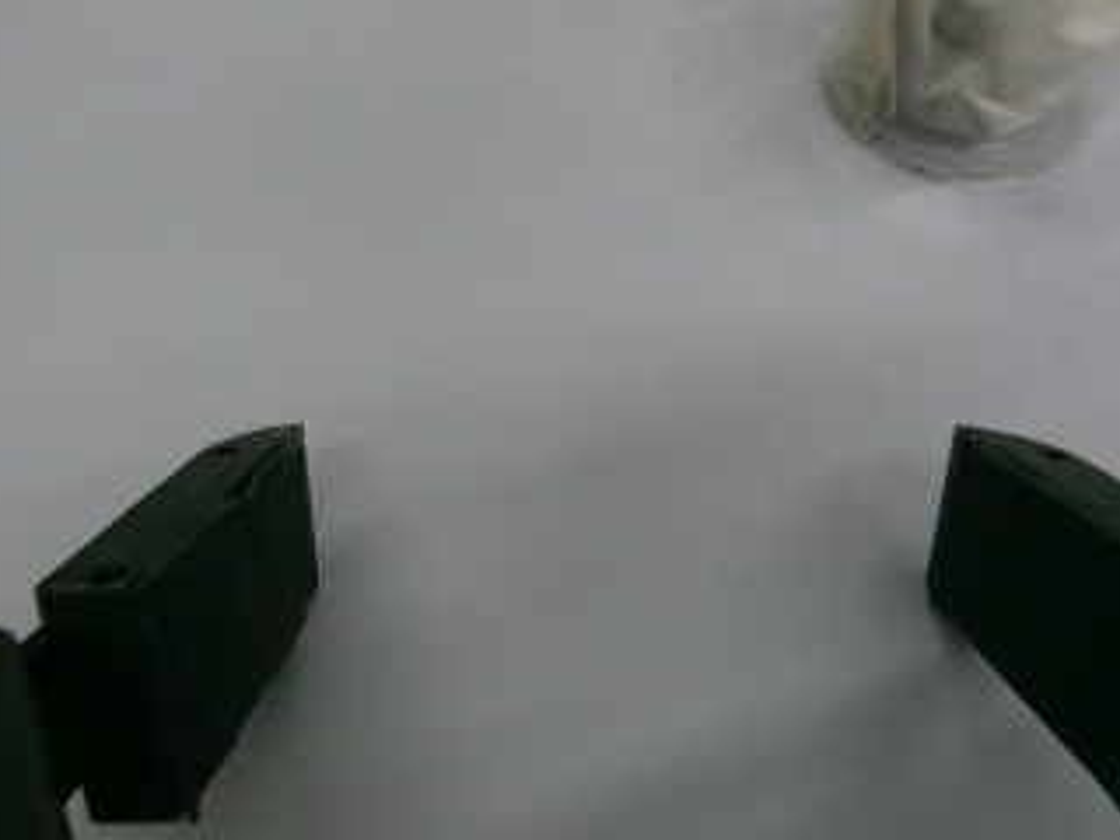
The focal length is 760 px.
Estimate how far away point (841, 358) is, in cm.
12.1
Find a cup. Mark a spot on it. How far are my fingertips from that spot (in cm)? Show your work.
Where the fingertips would meet: at (611, 471), depth ~ 11.4 cm
Cup: at (1006, 78), depth ~ 12.9 cm
Ahead = object depth - fingertip depth = 12.9 - 11.4 = 1.5 cm
Right of the fingertips ~ 6.9 cm
Down from the fingertips ~ -6.6 cm
Straight-line distance = sqrt(ahead**2 + right**2 + down**2) = sqrt(1.5**2 + 6.9**2 + (-6.6)**2) = 9.7 cm
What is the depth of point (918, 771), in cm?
9.2
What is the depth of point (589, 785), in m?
0.092
